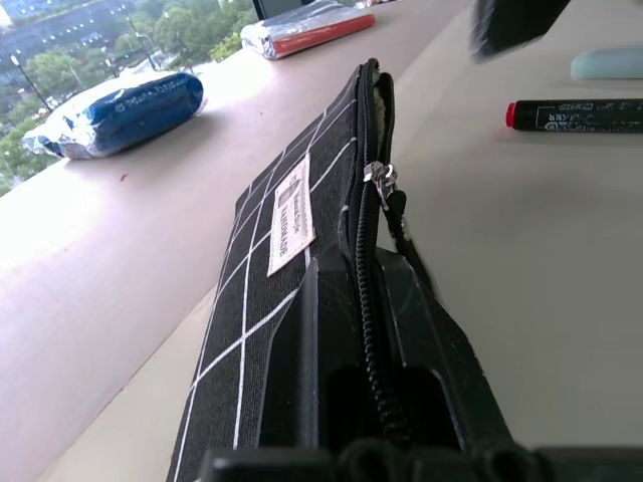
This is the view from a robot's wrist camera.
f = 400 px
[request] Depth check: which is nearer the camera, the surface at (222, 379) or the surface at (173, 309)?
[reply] Should be the surface at (222, 379).
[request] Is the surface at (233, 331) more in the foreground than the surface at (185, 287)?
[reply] yes
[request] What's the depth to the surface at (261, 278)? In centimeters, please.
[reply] Roughly 14.3 centimetres from the viewpoint.
